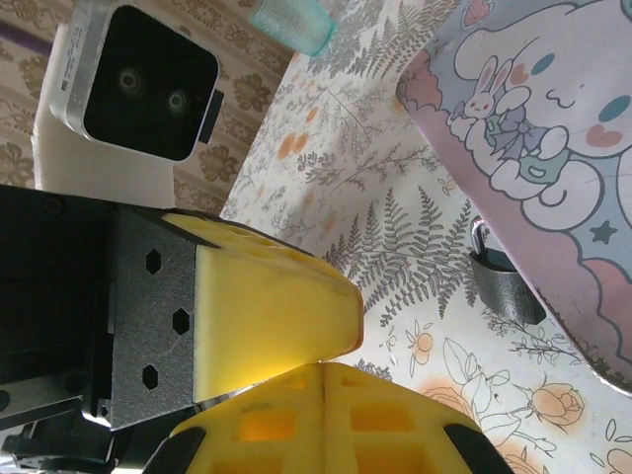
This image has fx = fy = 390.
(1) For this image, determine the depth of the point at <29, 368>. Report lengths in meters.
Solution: 0.107 m
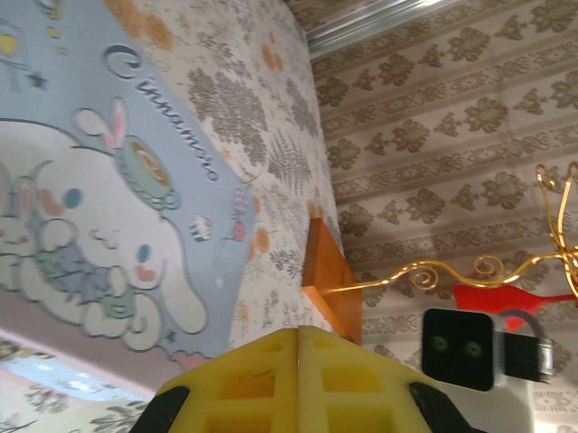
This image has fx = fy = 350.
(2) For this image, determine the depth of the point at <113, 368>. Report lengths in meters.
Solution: 0.121 m
